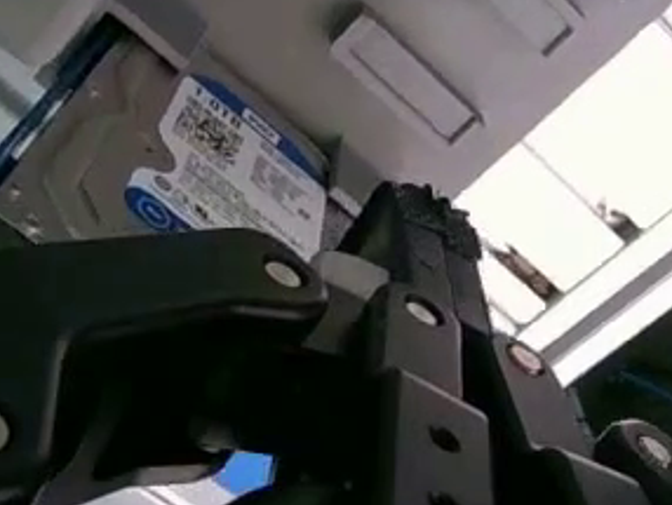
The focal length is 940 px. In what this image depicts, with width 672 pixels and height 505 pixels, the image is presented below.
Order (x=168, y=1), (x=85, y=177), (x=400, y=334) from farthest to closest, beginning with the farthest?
(x=168, y=1) → (x=85, y=177) → (x=400, y=334)

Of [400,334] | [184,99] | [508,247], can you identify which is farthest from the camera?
[508,247]

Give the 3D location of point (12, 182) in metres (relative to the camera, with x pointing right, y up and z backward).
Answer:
(-0.068, 0.015, -0.199)

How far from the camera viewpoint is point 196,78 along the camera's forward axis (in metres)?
0.30

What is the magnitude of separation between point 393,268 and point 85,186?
101mm

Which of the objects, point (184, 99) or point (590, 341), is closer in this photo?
point (184, 99)

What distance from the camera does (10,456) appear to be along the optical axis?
7.0 centimetres

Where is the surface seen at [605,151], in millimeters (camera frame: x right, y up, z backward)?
(99, 37, -345)

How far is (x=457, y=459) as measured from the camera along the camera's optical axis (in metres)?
0.09

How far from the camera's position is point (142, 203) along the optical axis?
22.8 centimetres

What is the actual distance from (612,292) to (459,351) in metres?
0.28

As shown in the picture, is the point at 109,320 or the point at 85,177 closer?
the point at 109,320

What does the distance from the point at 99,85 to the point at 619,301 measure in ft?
0.75

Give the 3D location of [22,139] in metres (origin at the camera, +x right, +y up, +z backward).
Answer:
(-0.074, 0.027, -0.224)

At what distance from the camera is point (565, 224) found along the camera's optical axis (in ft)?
1.18

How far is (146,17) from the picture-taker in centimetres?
28.6

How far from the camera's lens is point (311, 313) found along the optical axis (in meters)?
0.11

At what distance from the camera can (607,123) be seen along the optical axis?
33.9 centimetres

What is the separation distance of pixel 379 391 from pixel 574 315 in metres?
0.30

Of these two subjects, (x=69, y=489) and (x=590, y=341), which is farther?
(x=590, y=341)

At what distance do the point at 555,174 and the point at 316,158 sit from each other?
0.304ft

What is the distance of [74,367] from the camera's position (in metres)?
0.09

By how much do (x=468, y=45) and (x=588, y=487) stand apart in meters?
0.24
